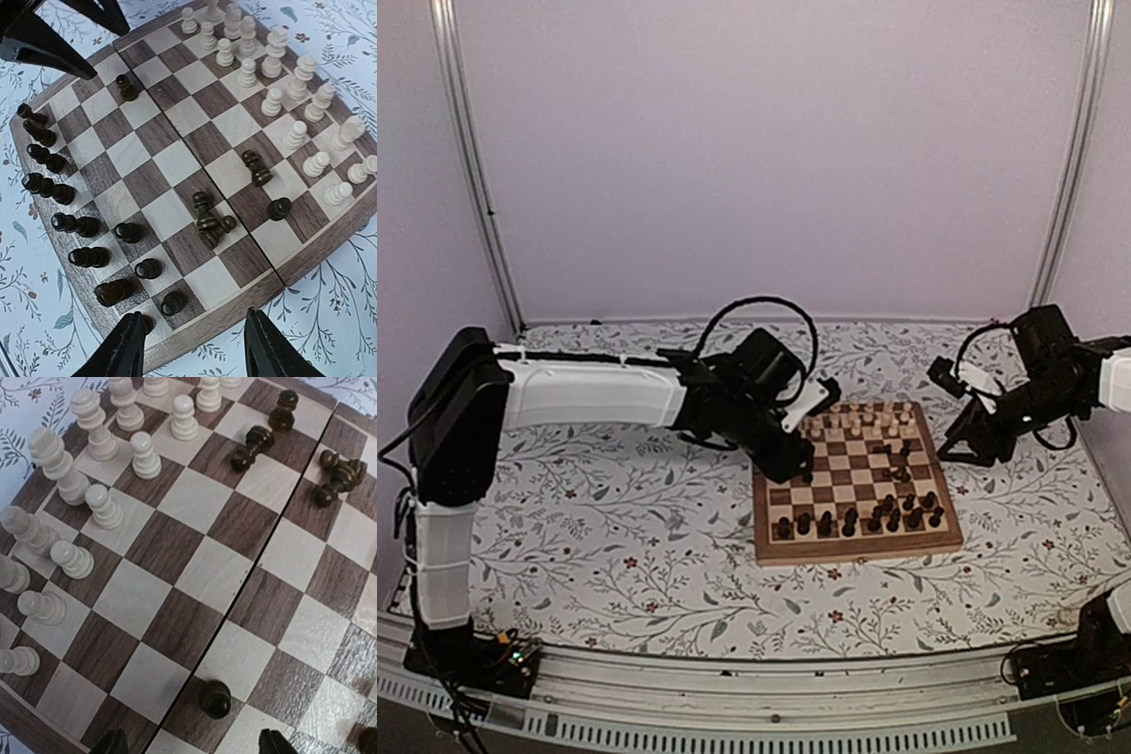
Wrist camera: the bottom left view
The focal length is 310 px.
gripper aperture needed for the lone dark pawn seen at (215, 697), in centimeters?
around 1.5 cm
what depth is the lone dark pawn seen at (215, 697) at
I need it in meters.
around 0.126 m
